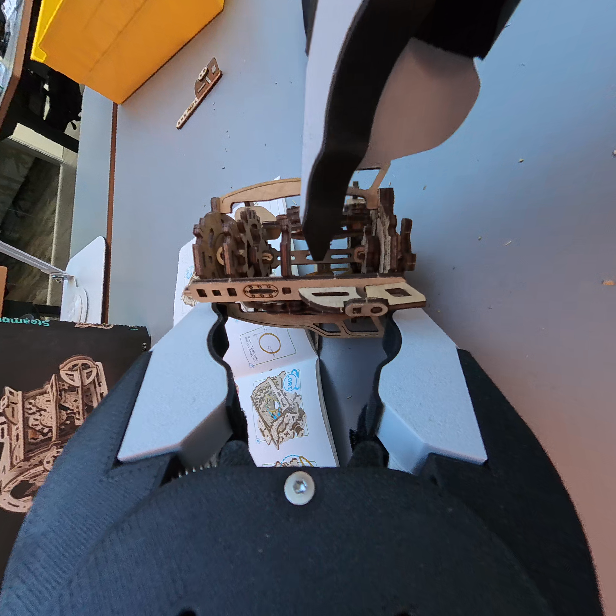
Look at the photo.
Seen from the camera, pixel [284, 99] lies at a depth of 0.22 meters.
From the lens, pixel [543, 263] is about 0.12 meters away.
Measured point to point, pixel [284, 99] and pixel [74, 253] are 0.48 meters apart.
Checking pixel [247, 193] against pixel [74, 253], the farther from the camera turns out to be pixel [74, 253].
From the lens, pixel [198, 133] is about 0.29 meters away.
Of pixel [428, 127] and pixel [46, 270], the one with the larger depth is pixel [46, 270].
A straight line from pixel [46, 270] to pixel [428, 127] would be 0.55 meters long.
